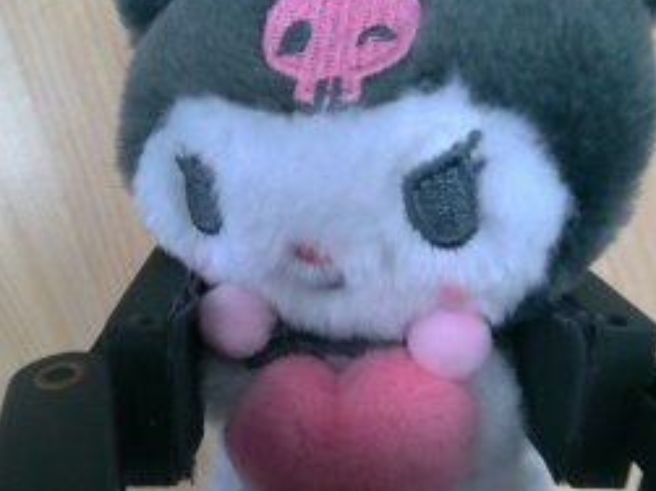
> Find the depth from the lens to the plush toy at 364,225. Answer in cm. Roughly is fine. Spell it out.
seven centimetres
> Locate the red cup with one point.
not found
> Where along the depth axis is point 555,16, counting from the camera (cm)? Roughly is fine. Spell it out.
six centimetres
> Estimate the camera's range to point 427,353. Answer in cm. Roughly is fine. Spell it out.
eight centimetres
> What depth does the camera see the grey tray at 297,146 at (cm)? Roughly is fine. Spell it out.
not in the image
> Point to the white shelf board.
white shelf board not visible
